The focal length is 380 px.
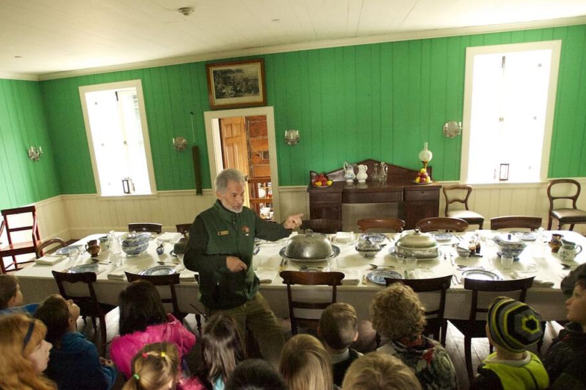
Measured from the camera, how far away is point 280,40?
596 cm

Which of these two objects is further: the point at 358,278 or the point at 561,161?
the point at 561,161

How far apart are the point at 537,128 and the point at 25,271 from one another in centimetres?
736

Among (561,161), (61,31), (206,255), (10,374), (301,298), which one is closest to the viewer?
(10,374)

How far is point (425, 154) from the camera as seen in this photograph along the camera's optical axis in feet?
20.3

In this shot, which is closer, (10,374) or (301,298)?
(10,374)

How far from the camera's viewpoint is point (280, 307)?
10.4 ft

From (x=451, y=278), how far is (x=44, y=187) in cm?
728

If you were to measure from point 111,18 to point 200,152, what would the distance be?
321 centimetres

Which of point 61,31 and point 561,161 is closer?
point 61,31

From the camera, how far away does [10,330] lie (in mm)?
1213

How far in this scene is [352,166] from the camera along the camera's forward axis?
257 inches

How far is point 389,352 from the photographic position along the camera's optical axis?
184 centimetres

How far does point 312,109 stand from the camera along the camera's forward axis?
6555mm

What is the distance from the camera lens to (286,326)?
152 inches

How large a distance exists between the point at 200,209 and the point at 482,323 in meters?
5.32

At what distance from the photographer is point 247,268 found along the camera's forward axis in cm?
271

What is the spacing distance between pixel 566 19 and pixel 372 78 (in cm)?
268

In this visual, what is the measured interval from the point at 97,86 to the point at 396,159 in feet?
18.2

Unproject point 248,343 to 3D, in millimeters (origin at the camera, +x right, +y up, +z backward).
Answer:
(-349, -1159, -2846)

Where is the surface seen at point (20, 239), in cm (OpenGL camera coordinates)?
(-481, -79, -623)

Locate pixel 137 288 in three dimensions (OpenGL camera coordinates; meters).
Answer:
(-0.91, -0.54, -2.10)

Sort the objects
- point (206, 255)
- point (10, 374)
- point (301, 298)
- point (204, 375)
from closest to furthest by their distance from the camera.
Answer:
point (10, 374) < point (204, 375) < point (206, 255) < point (301, 298)
